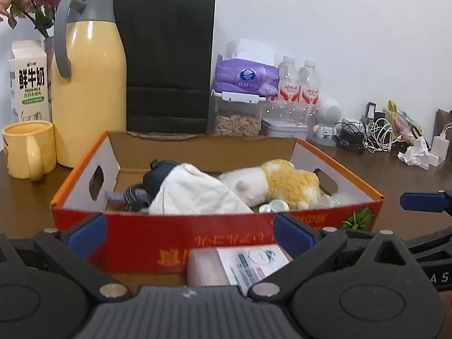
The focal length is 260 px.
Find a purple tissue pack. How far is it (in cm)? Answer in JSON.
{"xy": [236, 74], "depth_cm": 52.1}
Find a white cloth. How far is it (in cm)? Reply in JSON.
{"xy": [187, 191], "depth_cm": 21.9}
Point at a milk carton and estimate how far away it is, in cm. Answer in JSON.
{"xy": [28, 62], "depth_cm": 42.7}
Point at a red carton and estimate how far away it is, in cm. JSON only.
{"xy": [148, 243], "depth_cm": 20.1}
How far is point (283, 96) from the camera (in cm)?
63.4
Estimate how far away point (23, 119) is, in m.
0.453
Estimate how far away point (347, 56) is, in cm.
65.9
